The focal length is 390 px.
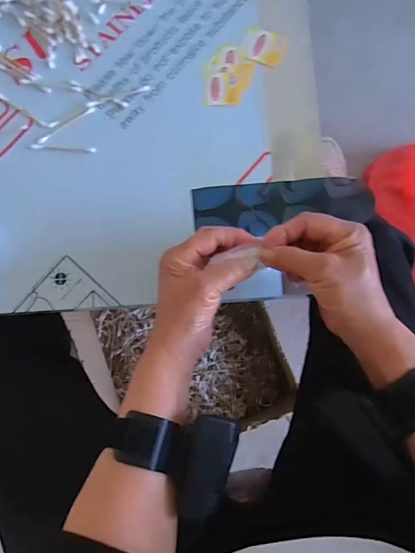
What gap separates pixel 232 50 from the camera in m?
0.453

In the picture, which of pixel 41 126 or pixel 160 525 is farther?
pixel 41 126

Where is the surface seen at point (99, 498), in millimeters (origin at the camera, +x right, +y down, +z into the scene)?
(-75, 154, 272)

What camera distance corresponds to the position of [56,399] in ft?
2.040

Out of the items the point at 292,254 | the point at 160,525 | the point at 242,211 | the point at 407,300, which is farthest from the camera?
the point at 242,211

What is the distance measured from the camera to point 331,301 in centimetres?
30.6

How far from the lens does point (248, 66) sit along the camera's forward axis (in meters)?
0.450

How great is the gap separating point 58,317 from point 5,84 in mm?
397

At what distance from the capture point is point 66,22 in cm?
45.9

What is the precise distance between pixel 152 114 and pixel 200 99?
0.058 meters

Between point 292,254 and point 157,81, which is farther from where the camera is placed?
point 157,81

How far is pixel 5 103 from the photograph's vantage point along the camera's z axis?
0.456 m

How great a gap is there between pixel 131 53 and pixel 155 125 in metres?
0.092

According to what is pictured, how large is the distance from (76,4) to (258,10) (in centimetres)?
21.5

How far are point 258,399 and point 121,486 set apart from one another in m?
0.530

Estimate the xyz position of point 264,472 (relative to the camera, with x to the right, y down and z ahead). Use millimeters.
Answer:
(61, 210, 421)

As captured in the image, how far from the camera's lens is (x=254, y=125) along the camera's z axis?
1.451 feet

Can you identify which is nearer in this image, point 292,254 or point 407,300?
point 292,254

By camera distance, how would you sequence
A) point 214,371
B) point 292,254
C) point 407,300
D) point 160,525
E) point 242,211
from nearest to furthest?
point 160,525 < point 292,254 < point 407,300 < point 242,211 < point 214,371

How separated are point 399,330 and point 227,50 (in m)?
0.361

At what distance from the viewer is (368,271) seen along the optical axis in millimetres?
307

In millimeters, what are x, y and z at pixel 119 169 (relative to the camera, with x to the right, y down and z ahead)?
(-101, -123, 451)

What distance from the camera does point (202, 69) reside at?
1.485ft
